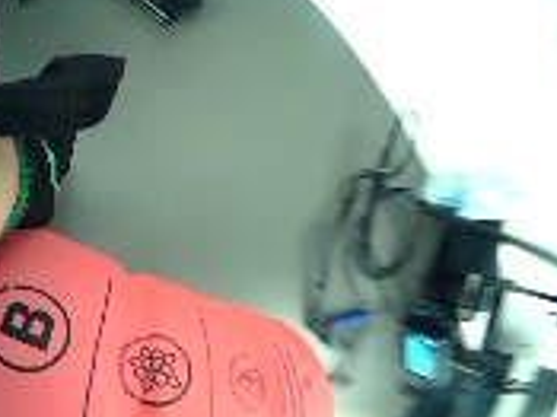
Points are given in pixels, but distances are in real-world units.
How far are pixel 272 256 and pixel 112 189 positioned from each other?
0.183 m

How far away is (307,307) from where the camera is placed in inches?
11.56

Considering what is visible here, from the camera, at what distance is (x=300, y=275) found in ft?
0.958

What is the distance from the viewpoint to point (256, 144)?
0.275 meters

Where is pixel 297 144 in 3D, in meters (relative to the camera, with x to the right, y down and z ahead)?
(0.023, -0.081, 0.302)

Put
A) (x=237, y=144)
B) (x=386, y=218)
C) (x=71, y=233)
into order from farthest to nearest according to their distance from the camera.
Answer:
(x=386, y=218), (x=237, y=144), (x=71, y=233)

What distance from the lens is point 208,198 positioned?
24.6cm

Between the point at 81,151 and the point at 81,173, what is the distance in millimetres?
22

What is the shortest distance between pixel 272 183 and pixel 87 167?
195 millimetres

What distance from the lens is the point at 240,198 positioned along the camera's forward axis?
0.863 feet

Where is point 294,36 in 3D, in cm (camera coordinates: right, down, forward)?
(2.0, -25.0, 31.1)

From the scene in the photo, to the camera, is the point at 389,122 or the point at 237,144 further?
the point at 389,122

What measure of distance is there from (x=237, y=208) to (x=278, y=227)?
0.055 meters

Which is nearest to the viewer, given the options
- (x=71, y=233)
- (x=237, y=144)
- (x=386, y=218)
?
(x=71, y=233)

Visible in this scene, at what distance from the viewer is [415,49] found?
0.303 m

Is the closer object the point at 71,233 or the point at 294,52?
the point at 71,233

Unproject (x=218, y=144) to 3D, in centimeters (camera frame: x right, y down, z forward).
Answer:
(-6.4, -6.9, 25.4)

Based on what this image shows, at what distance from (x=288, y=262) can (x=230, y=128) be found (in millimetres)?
168

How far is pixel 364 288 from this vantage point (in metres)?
0.348

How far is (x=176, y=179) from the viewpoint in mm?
232

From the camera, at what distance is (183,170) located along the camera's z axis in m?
0.236

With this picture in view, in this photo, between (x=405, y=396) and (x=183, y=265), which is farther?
(x=405, y=396)

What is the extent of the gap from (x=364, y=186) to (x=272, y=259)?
179 millimetres
